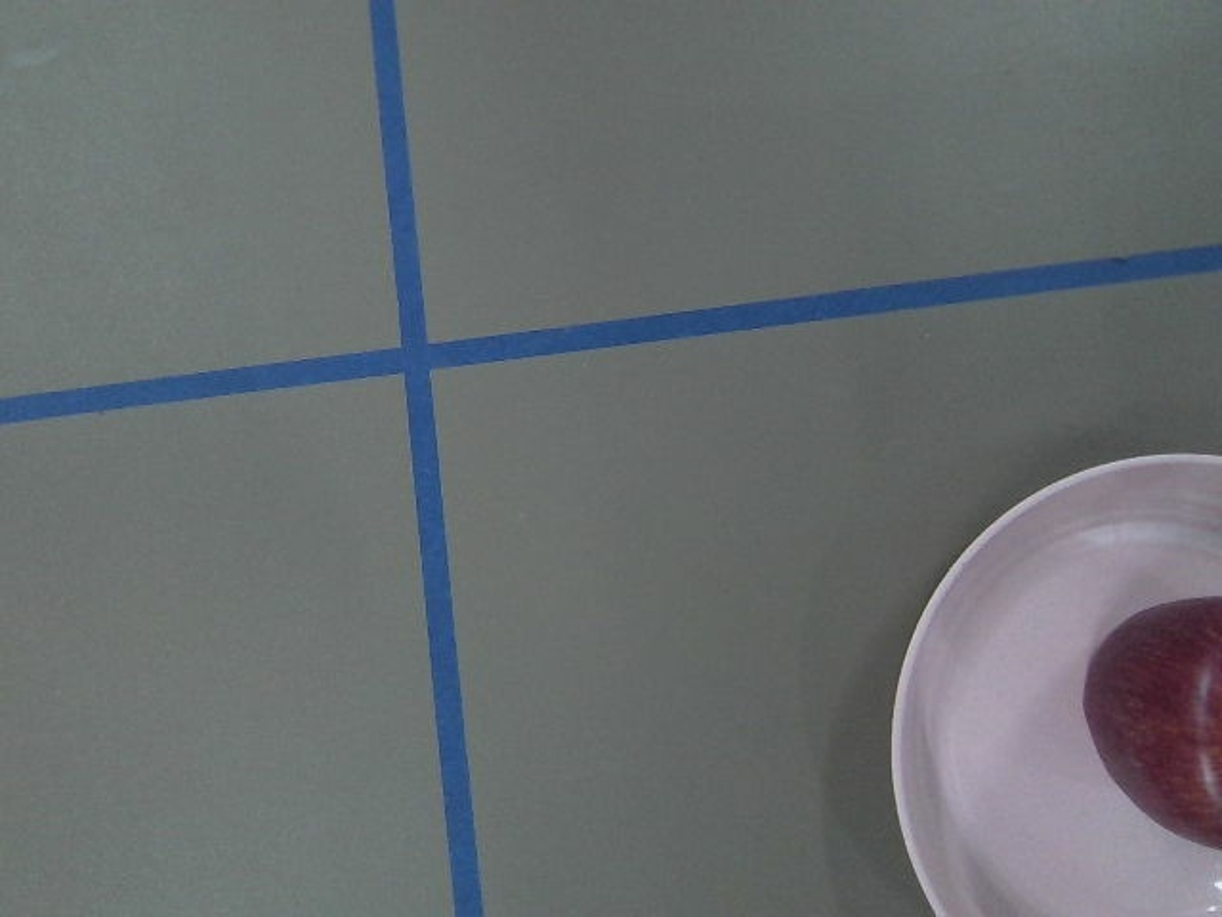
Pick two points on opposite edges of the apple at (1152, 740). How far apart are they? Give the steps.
True size ≈ 6.5 cm
Edge pixels: (1152, 608), (1152, 818)
Apparent size = 818 - 608 = 210 px
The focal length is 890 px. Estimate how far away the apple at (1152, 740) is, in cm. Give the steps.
Distance = focal length × true size / apparent size = 890 × 6.5 / 210 = 27.5 cm
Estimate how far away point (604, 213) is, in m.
0.34
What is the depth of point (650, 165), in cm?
34.4
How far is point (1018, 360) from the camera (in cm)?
33.2
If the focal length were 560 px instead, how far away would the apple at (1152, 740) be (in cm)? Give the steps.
Distance = focal length × true size / apparent size = 560 × 6.5 / 210 = 17.3 cm
